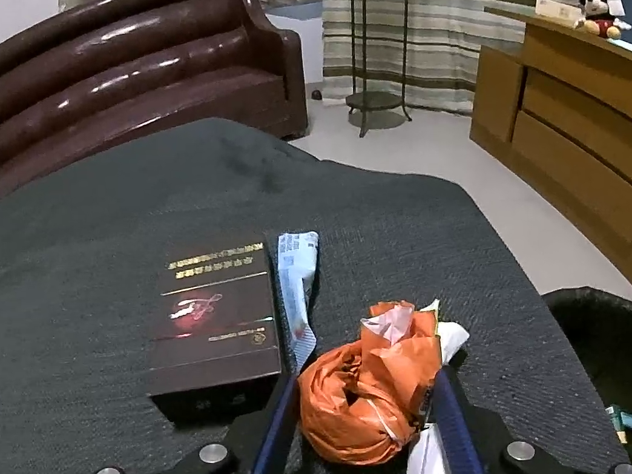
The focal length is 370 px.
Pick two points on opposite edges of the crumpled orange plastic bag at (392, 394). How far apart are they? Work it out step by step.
Physical size ≈ 3.7 cm
Edge pixels: (345, 343), (422, 425)
Apparent size = sqrt((422 - 345)^2 + (425 - 343)^2) = 112 px
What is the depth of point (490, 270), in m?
0.195
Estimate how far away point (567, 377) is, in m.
0.148
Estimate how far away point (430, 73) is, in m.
1.715
